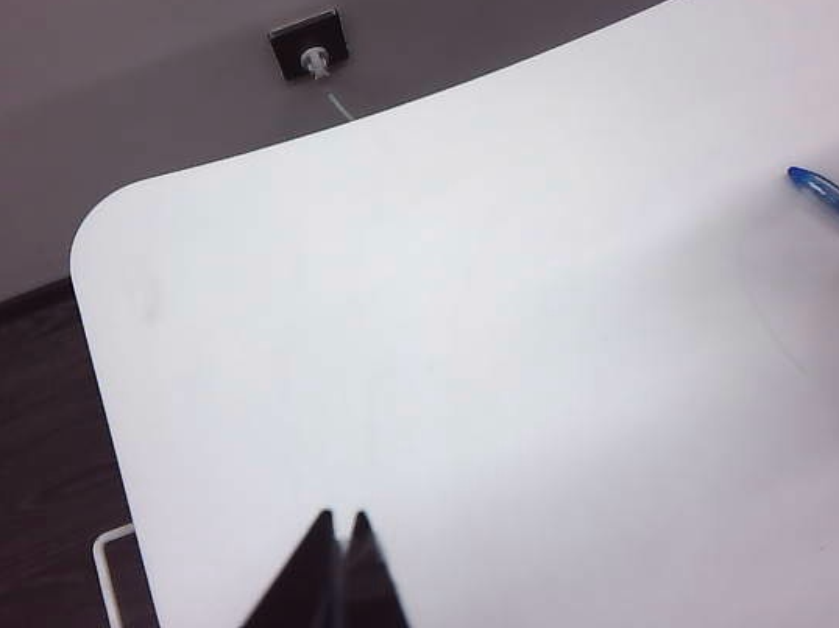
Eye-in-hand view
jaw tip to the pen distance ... 39.0 cm
